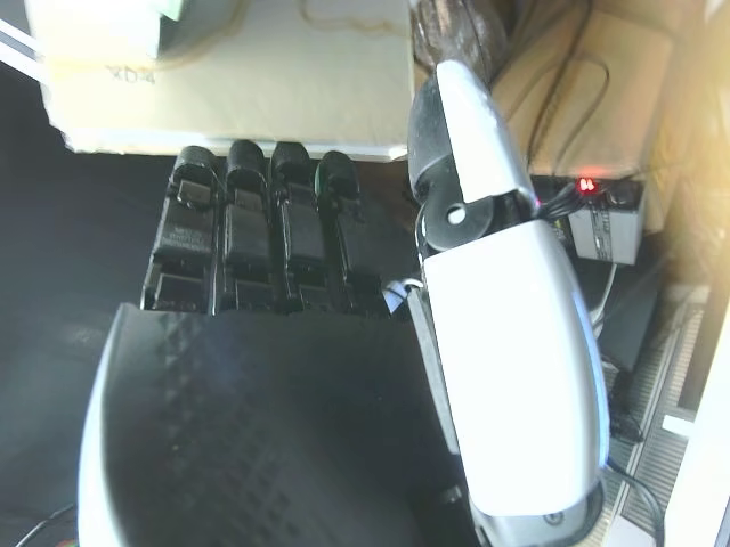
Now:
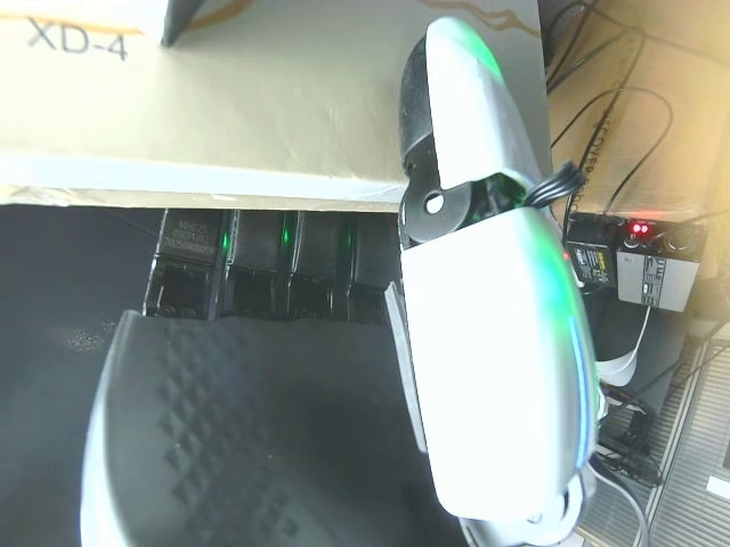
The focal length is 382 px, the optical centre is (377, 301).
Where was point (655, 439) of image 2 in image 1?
[635, 399]
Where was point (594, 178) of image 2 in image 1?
[548, 143]
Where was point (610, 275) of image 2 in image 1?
[566, 232]
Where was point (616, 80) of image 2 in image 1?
[565, 50]
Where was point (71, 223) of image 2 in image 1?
[64, 202]
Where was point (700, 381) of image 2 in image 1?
[679, 343]
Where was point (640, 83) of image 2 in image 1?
[587, 51]
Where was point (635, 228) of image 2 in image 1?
[583, 187]
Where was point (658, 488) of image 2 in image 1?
[639, 445]
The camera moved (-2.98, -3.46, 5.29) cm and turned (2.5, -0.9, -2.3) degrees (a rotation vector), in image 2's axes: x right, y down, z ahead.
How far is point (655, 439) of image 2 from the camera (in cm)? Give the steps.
In image 1: (635, 399)
Lens distortion: too large to triangulate
Depth by eye ≈ 190.2 cm
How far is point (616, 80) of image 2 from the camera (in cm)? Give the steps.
In image 1: (565, 50)
Lens distortion: too large to triangulate
Depth by eye ≈ 56.4 cm
